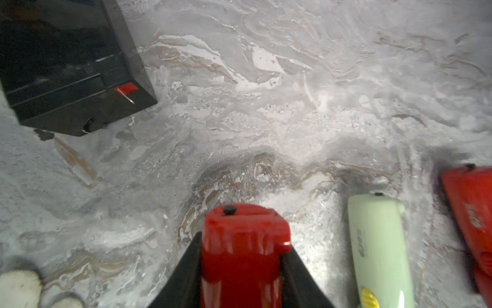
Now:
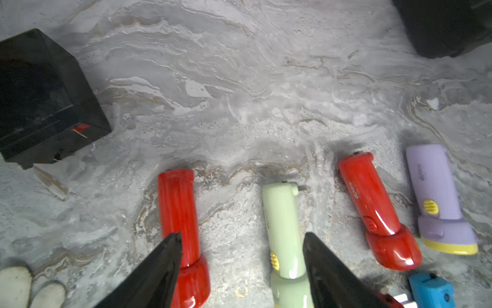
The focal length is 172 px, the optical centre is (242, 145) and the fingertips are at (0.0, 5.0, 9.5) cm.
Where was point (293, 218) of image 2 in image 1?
[401, 246]
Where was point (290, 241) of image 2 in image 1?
[396, 276]
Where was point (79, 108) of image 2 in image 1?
[128, 61]
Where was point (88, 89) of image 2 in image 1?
[132, 45]
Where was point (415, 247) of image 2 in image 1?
out of view
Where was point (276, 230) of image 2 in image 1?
[376, 259]
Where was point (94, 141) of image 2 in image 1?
[134, 113]
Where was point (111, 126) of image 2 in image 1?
[157, 95]
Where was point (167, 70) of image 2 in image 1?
[231, 32]
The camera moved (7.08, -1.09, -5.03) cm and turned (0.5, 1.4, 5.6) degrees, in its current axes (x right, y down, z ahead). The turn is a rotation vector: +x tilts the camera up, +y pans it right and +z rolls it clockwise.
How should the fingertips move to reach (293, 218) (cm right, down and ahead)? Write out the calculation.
Same point in image 1: (401, 246)
Lens distortion: small
With the camera's turn undone = (401, 246) rotated by (-0.5, -1.4, -5.6) degrees = (403, 230)
Parallax in x = 403 − 293 = 110 px
Pixels from centre = 403 − 242 = 161 px
Depth = (focal length × move right − pixels from centre × move ahead) ÷ parallax = (172 × 7.08 − 161 × (-5.03)) ÷ 110 = (1217.76 − (-809.83)) ÷ 110 = 2027.59 ÷ 110 = 18.4 cm
Right of the camera ≈ 5.5 cm
Down from the camera ≈ 7.4 cm
Offset = (right, down, depth) − fingertips = (5.5, 7.4, 18.4) − (0.0, 5.0, 9.5) = (5.5, 2.4, 8.9) cm
Would the fingertips close on that exact spot? no
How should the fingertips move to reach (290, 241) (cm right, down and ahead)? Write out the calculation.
Same point in image 1: (396, 276)
Lens distortion: small
With the camera's turn undone = (396, 276) rotated by (-0.5, -1.4, -5.6) degrees = (401, 260)
Parallax in x = 401 − 290 = 111 px
Pixels from centre = 401 − 242 = 159 px
Depth = (focal length × move right − pixels from centre × move ahead) ÷ parallax = (172 × 7.08 − 159 × (-5.03)) ÷ 111 = (1217.76 − (-799.77)) ÷ 111 = 2017.53 ÷ 111 = 18.2 cm
Right of the camera ≈ 5.1 cm
Down from the camera ≈ 9.5 cm
Offset = (right, down, depth) − fingertips = (5.1, 9.5, 18.2) − (0.0, 5.0, 9.5) = (5.1, 4.5, 8.7) cm
Would the fingertips close on that exact spot? no
